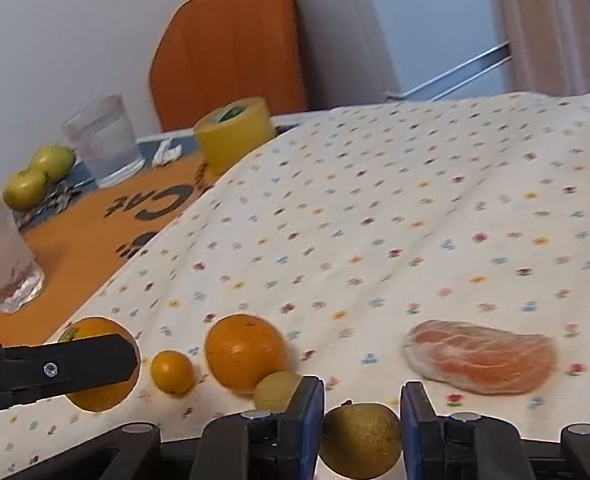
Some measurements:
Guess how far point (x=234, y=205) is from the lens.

~440 mm

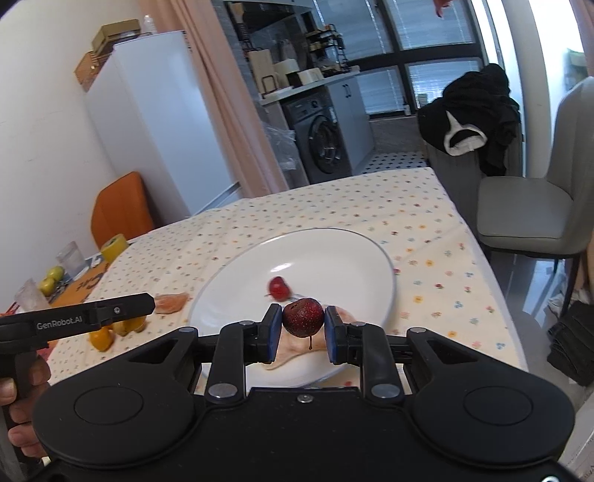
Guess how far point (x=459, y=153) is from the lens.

~921 mm

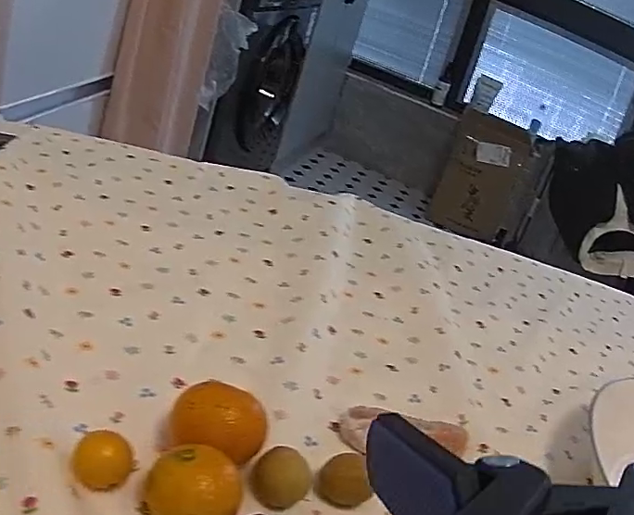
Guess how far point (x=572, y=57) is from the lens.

~2705 mm

